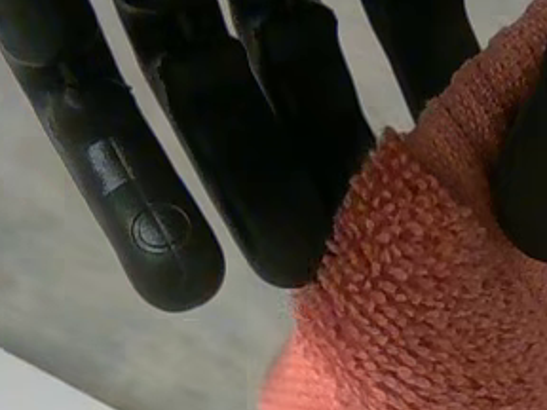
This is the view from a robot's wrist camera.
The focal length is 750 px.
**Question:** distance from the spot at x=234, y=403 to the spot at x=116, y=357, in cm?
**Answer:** My estimate is 11.7 centimeters.

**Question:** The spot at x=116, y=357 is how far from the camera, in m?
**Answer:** 0.692 meters from the camera.

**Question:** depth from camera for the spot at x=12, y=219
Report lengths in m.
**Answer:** It's 0.664 meters away.

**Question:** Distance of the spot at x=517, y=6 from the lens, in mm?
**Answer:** That's 668 millimeters.

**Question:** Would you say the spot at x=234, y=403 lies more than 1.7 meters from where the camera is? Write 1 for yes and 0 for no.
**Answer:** 0

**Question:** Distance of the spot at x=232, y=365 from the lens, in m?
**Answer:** 0.703 meters or so.

